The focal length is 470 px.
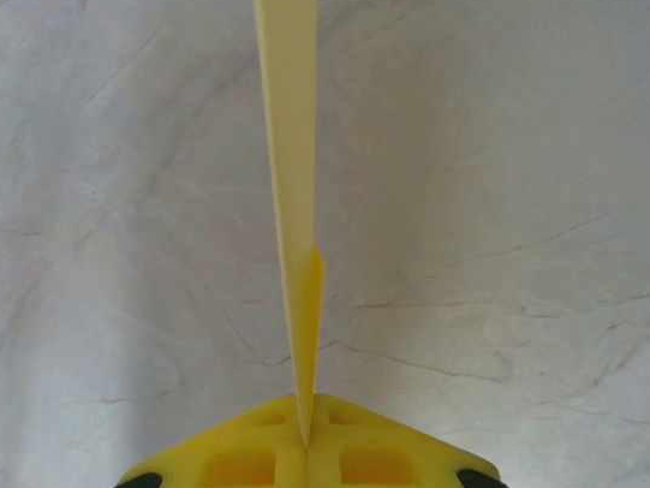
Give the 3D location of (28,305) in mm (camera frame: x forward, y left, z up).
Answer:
(262, 171, -36)

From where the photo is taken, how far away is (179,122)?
21.2 centimetres

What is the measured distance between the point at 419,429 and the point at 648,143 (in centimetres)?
11.8

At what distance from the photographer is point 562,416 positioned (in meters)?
0.15

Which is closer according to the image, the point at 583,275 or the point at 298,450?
the point at 298,450

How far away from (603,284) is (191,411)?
6.88 inches

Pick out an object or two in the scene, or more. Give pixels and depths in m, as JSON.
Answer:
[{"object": "pale marbled tabletop", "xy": [526, 194], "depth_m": 0.155}]

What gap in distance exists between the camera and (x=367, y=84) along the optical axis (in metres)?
0.18

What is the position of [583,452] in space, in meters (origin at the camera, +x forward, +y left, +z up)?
(0.151, -0.081, -0.066)

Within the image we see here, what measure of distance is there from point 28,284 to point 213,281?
13.3 cm

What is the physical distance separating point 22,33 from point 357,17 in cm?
20.5

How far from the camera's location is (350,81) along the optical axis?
17.8cm

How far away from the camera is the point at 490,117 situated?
15.9cm

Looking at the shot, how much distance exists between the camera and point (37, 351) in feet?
0.85

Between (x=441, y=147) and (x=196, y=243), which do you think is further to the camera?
(x=196, y=243)

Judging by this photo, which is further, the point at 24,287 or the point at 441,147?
the point at 24,287

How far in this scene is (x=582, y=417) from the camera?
0.15m

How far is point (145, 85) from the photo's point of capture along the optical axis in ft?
0.72
